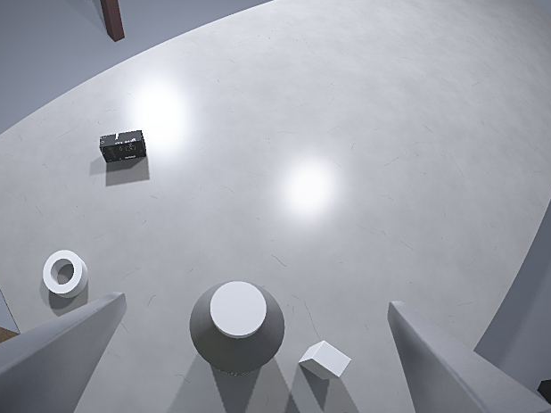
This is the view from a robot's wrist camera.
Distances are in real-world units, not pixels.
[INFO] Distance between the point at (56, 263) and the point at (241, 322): 301 millimetres
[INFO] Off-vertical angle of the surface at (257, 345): 27 deg
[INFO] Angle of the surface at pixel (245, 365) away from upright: 27 deg
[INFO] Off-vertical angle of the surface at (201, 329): 27 deg
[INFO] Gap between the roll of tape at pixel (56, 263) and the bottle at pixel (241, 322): 155 millimetres
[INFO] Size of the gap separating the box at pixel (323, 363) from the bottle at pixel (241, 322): 36 millimetres
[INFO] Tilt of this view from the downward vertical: 29 deg
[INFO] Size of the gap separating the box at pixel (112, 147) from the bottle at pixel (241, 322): 240 millimetres
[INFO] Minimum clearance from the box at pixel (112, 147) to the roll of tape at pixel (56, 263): 137 millimetres
